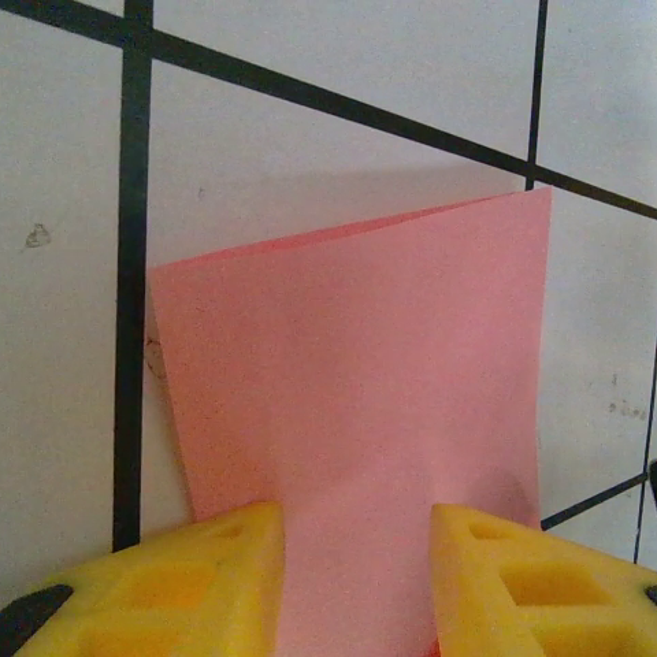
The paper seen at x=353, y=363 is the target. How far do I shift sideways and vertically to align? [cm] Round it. left: 0 cm, up: 2 cm
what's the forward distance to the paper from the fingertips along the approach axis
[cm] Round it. 2 cm
